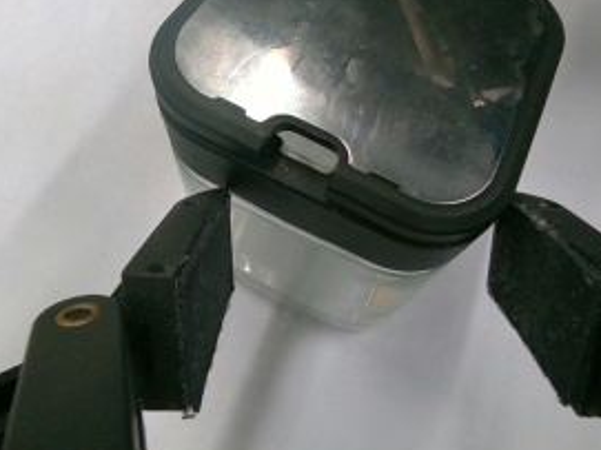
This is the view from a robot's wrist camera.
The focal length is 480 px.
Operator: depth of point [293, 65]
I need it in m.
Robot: ~0.100 metres
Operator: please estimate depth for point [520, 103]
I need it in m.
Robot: ~0.100 metres
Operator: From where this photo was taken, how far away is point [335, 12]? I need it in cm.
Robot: ~10.7 centimetres
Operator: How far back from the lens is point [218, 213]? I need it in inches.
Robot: ~3.5 inches
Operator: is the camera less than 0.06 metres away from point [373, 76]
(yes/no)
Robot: no
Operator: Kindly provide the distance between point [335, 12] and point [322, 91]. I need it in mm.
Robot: ~23 millimetres
